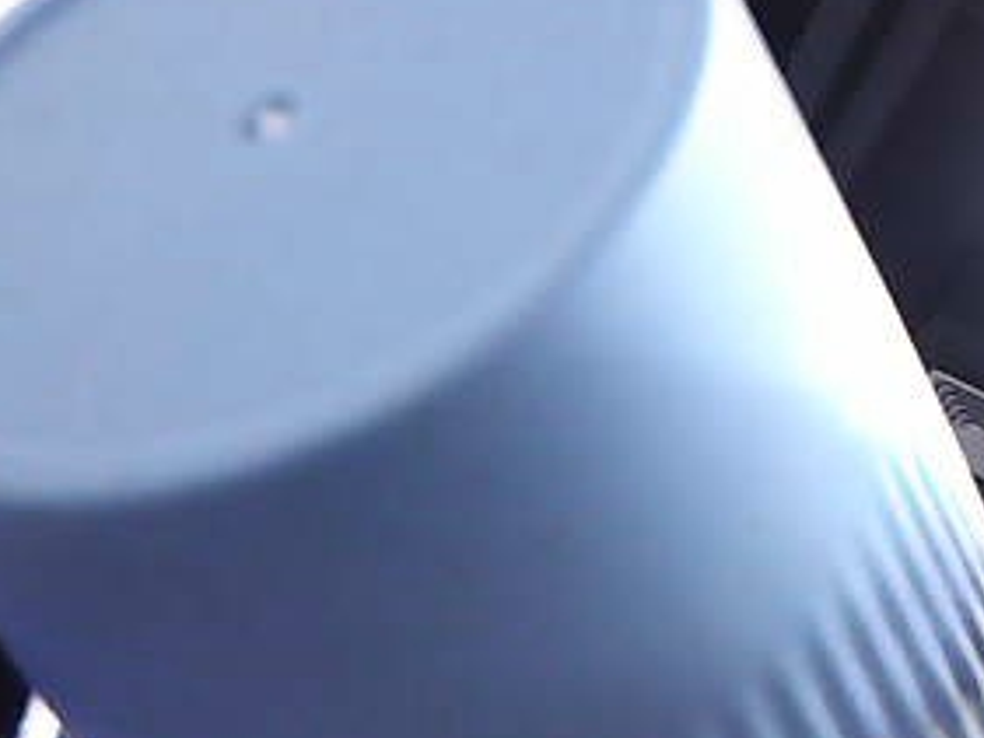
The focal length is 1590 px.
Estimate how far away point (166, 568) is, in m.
0.08
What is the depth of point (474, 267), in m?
0.08
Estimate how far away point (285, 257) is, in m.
0.09
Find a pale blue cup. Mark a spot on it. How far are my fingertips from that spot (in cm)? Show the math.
Where the fingertips would meet: pixel (571, 498), depth ~ 13.3 cm
Pale blue cup: pixel (446, 494), depth ~ 8.1 cm
Forward = object depth - fingertip depth = 8.1 - 13.3 = -5.2 cm
Right of the fingertips ~ -0.6 cm
Down from the fingertips ~ -1.1 cm
Total distance = sqrt(forward**2 + right**2 + down**2) = sqrt((-5.2)**2 + (-0.6)**2 + (-1.1)**2) = 5.3 cm
